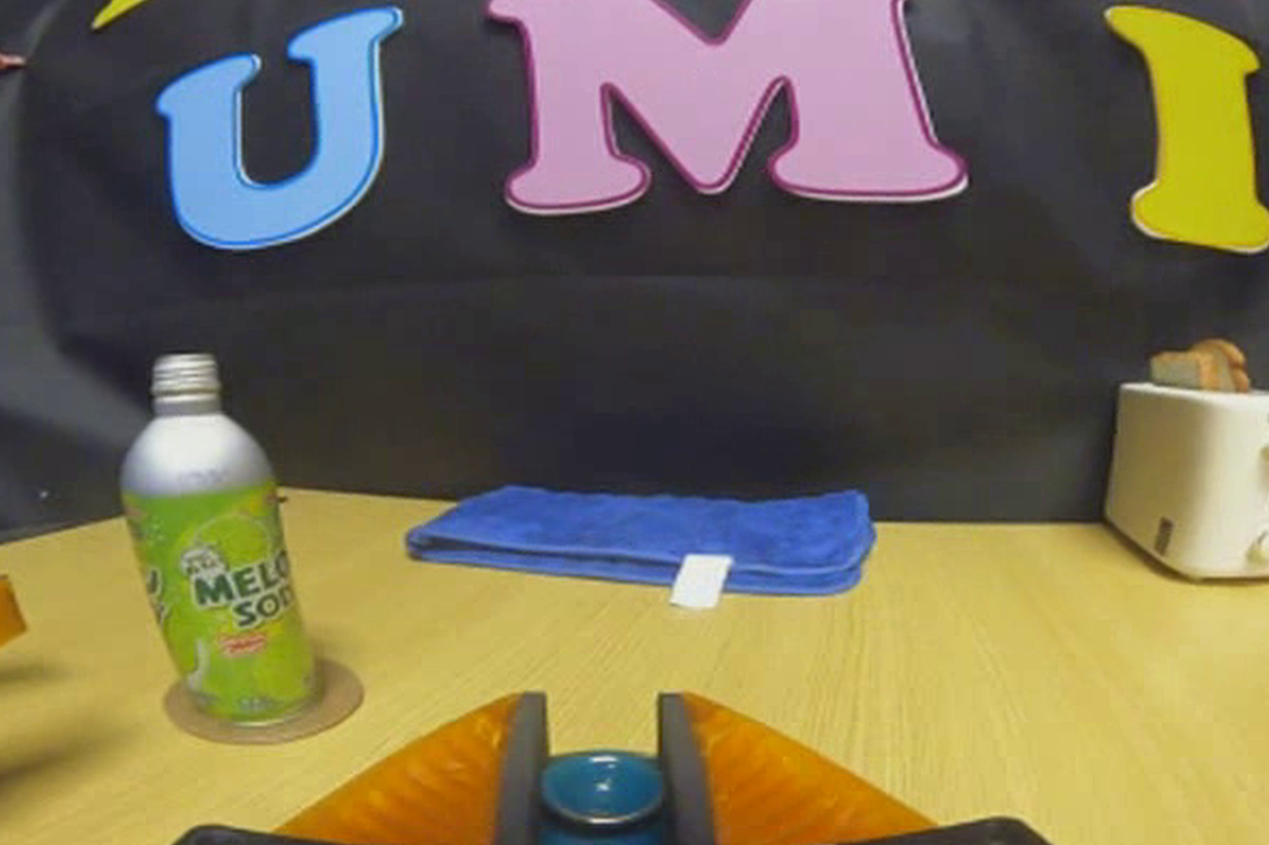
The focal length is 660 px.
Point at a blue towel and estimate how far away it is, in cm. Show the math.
Pixel: (512, 530)
Edge pixels: (407, 536), (872, 545)
Size in pixels = √((872 − 407)² + (545 − 536)²) = 465 px
Physical size ≈ 35.1 cm
Distance from the camera = focal length × physical size / size in pixels = 660 × 35.1 / 465 = 49.8 cm
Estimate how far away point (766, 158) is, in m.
0.430
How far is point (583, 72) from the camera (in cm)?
42.6
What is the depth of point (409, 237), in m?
0.526
